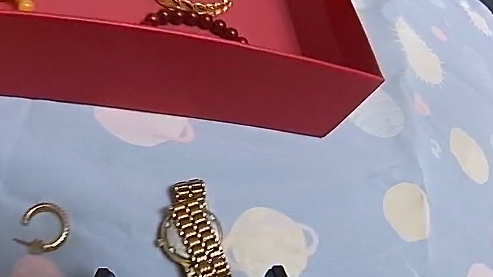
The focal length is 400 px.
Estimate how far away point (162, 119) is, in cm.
17.0
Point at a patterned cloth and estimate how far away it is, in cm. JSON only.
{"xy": [479, 113], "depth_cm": 27.3}
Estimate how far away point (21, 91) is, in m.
0.151
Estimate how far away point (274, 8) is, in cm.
23.4
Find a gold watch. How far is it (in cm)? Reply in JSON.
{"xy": [196, 235], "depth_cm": 14.3}
